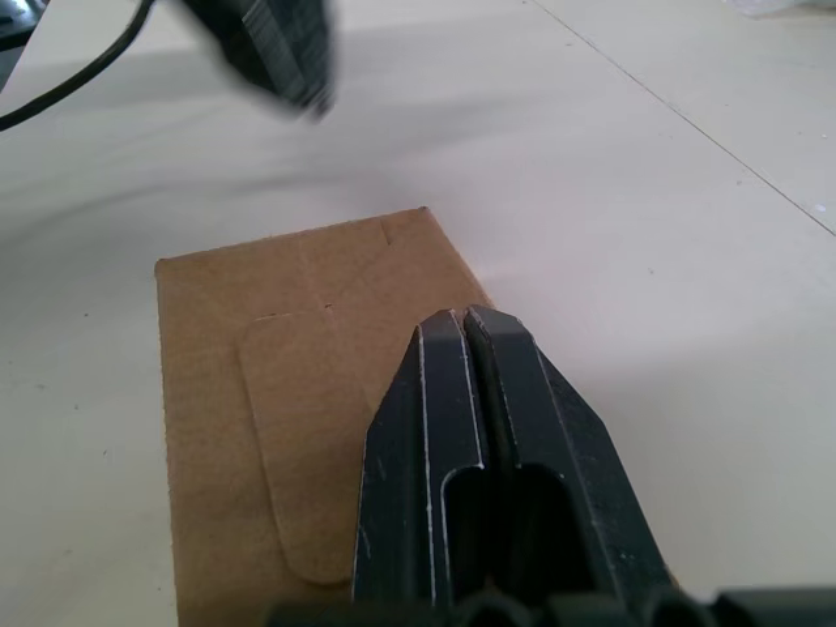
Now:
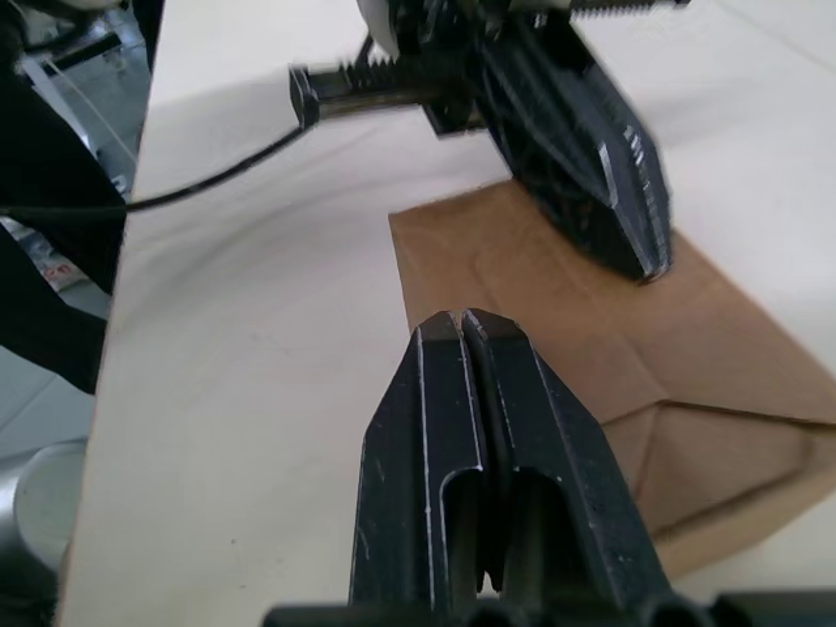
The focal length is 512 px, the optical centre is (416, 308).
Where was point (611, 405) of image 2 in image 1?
hidden
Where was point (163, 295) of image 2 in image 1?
out of view
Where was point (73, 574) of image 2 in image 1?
out of view
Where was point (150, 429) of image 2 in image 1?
out of view
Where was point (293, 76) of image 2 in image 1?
moved
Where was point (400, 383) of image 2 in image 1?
on the gripper
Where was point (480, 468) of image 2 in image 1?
on the gripper
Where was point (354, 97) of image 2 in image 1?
moved
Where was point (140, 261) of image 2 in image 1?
out of view
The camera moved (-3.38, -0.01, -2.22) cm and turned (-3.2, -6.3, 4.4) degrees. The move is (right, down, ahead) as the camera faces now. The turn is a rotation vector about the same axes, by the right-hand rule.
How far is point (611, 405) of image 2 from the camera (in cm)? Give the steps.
Match in image 1: hidden, so can't triangulate
Depth by eye ~ 9.8 cm
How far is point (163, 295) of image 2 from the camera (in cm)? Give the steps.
Match in image 1: out of view, so can't triangulate
Depth by eye ~ 23.8 cm
